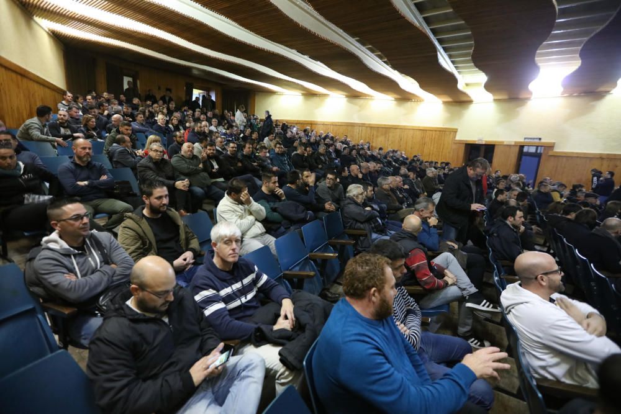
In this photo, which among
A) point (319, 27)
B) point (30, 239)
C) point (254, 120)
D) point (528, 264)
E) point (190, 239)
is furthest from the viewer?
point (254, 120)

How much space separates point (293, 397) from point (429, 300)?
5.63 feet

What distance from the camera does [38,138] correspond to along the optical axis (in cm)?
420

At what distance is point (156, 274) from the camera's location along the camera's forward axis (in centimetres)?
132

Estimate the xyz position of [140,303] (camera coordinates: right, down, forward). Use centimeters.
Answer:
(-77, 44, 135)

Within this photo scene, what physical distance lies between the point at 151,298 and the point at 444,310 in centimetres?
211

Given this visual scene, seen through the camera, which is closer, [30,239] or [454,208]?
[30,239]

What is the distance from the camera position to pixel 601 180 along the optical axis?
875 cm

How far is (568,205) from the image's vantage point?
4.22m

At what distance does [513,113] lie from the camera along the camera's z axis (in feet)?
42.5

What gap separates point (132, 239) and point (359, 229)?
243cm

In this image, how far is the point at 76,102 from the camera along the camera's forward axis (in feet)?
23.4

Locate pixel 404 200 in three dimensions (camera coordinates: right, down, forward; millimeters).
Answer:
(1980, -131, 6273)

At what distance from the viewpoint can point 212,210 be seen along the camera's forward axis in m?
4.50

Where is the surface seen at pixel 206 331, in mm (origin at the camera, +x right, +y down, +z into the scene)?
(-555, 666, 1590)

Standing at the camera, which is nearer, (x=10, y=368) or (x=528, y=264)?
(x=10, y=368)

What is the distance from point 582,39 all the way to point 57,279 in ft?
36.7

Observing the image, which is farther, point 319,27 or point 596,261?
point 319,27

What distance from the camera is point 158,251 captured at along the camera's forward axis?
2.38 meters

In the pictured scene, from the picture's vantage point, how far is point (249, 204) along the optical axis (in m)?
3.18

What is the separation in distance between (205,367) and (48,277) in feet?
3.21

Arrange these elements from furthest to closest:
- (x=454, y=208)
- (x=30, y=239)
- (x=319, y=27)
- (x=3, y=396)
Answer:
1. (x=319, y=27)
2. (x=454, y=208)
3. (x=30, y=239)
4. (x=3, y=396)

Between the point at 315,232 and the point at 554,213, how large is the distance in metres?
3.89
